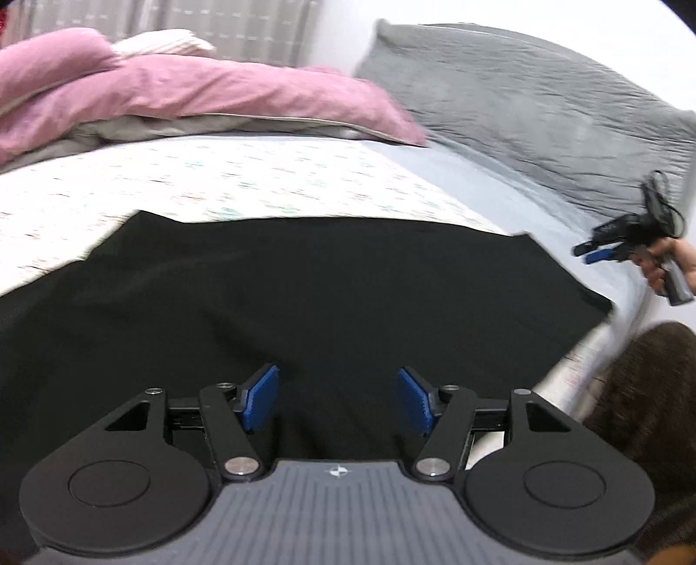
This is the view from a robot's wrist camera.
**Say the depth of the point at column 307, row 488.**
5.3 centimeters.

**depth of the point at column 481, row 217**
52.3 centimeters.

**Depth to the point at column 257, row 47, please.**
163.3 centimeters.

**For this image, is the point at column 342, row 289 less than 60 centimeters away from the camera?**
Yes.

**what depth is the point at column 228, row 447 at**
6.6 centimeters.

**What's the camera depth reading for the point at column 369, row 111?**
81.0 centimeters.

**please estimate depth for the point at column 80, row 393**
13.3 centimeters.

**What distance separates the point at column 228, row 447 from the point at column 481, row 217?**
56.4 centimeters.

